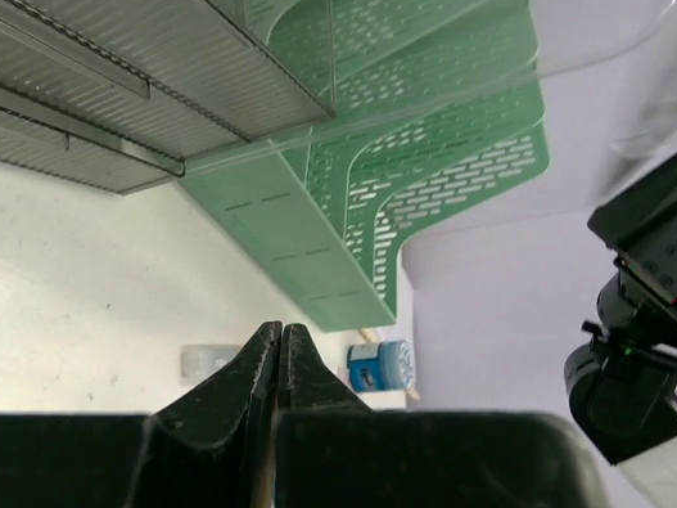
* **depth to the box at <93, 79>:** 20.2 cm
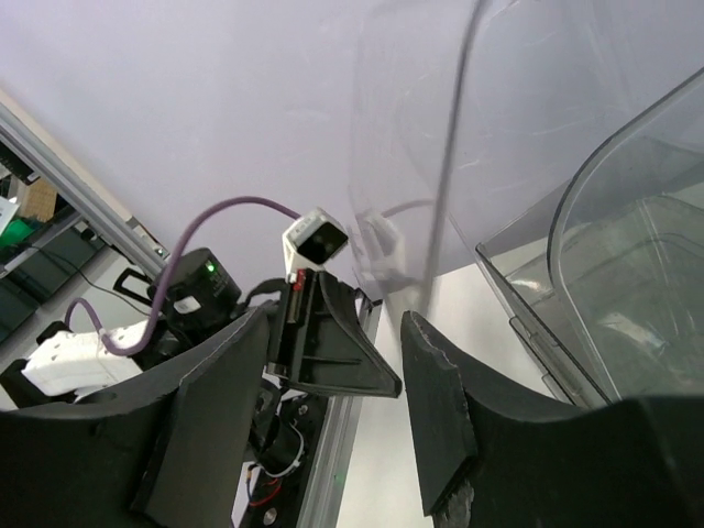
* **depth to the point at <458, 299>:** 62.8 cm
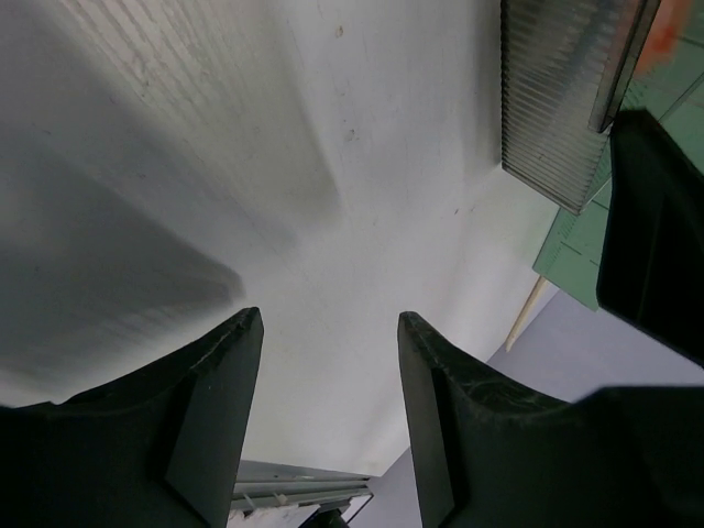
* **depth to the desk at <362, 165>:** 15.8 cm
